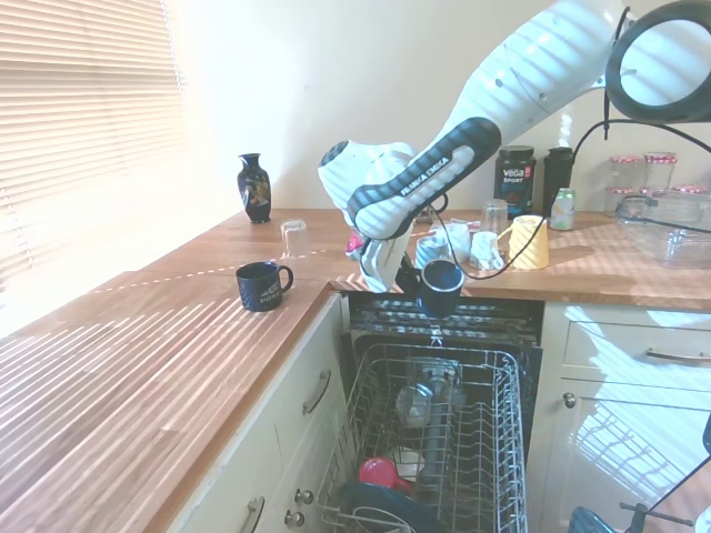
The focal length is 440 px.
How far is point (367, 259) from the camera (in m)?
0.806
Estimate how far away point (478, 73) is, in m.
0.573
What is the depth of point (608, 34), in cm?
47.5
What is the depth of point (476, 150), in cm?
57.1
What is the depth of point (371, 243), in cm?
82.6
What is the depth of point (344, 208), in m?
0.789
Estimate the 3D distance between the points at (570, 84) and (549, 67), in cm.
3.5
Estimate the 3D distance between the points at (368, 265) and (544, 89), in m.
0.404
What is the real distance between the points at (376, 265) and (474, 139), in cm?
31.1
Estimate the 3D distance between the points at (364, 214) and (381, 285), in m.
0.194
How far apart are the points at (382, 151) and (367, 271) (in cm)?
21.3
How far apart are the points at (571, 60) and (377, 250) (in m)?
0.427
